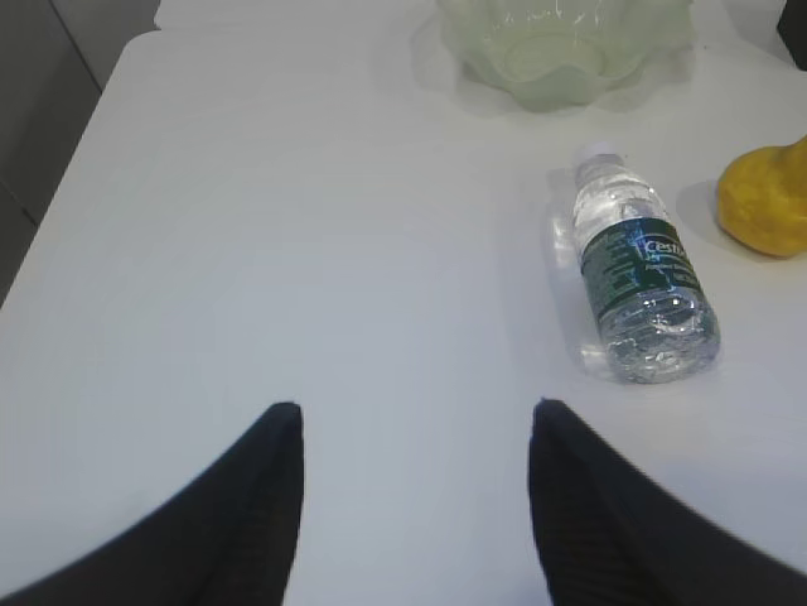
L/R offset from the gripper to the pear at (768, 197): right 0.225 metres
fingertip advance needed to reach the pear at (768, 197): 0.287 metres
